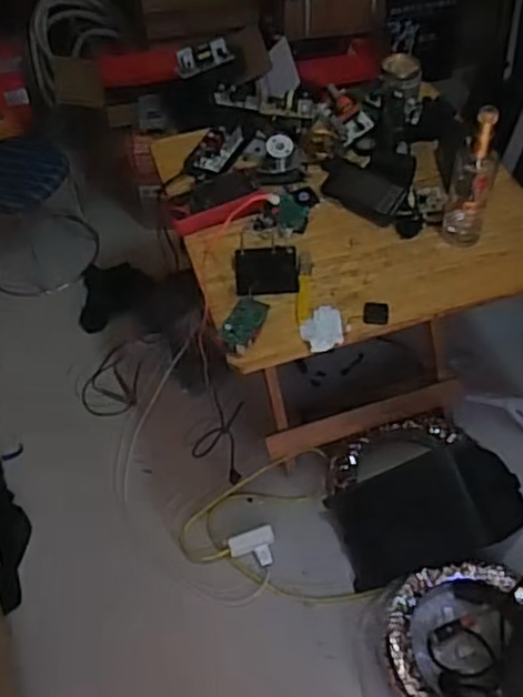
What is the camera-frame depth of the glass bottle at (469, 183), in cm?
125.7
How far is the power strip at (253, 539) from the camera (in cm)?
156.3
